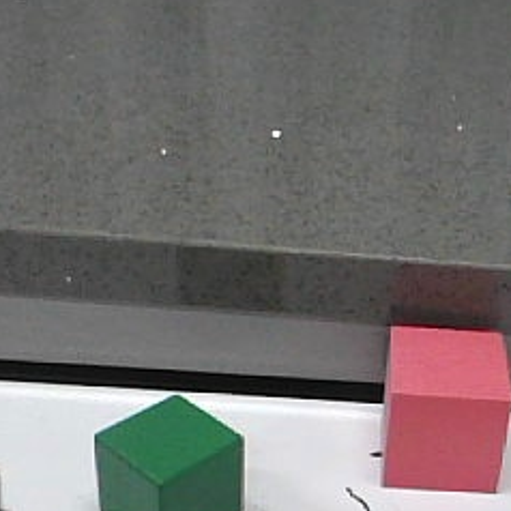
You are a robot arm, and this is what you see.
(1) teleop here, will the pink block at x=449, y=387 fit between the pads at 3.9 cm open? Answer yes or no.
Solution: no
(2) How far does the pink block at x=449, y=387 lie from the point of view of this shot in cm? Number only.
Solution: 50.4
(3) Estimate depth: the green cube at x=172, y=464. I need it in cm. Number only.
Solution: 45.7
